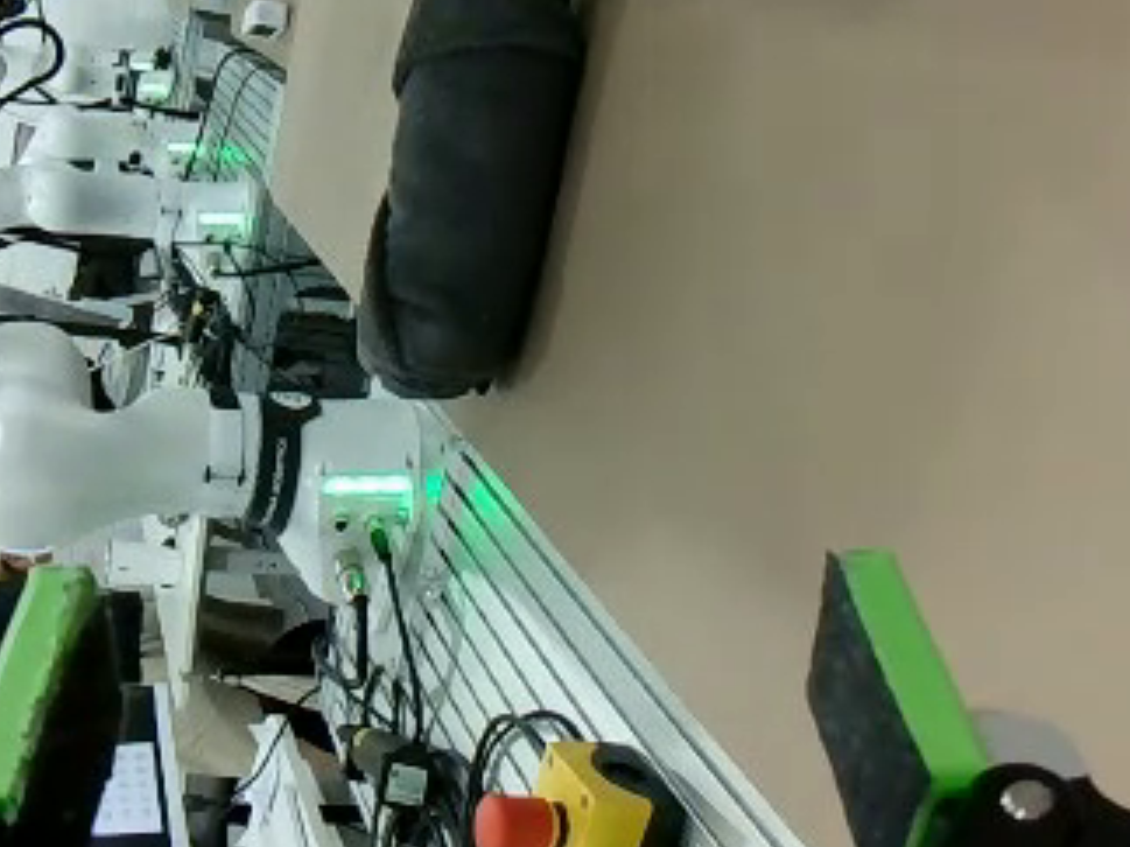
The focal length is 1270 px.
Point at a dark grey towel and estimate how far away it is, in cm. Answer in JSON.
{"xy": [477, 166], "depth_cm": 54.5}
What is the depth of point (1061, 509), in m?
0.27
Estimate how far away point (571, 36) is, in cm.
55.3
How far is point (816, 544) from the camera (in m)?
0.36
